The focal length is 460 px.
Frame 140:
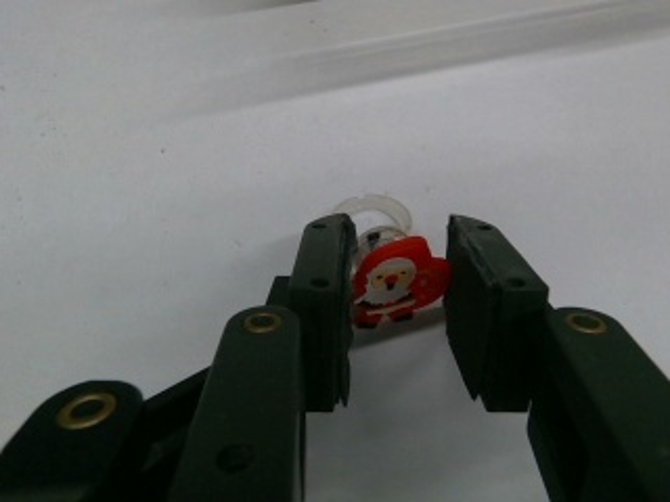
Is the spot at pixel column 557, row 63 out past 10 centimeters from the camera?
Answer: yes
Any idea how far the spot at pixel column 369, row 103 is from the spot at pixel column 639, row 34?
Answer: ~9.8 centimeters
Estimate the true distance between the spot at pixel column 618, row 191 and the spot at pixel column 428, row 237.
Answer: Close to 6.0 centimeters.
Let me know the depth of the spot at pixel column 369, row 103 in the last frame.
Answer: Close to 13.6 centimeters.
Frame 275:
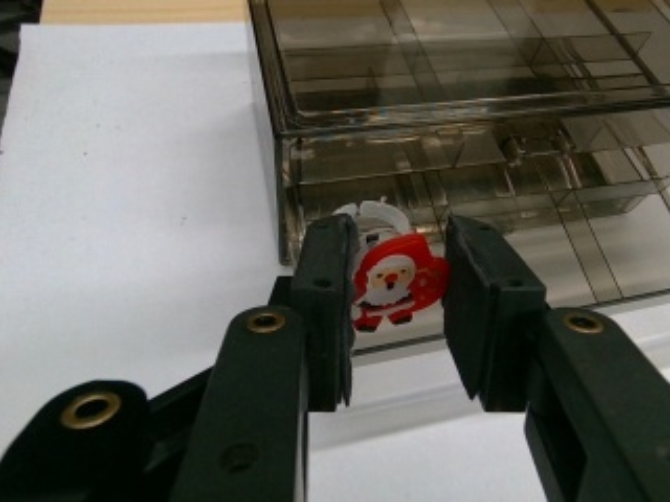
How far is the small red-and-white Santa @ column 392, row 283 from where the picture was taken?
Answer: Approximately 10.0 centimeters.
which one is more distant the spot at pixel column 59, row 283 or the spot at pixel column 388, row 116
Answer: It's the spot at pixel column 59, row 283.
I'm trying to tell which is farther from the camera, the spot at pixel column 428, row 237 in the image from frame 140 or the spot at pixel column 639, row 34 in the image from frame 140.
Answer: The spot at pixel column 639, row 34 in the image from frame 140, by depth.
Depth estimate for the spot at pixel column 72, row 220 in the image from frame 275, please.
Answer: Depth: 26.3 centimeters.
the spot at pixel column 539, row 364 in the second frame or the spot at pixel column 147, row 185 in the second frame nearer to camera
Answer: That's the spot at pixel column 539, row 364 in the second frame.
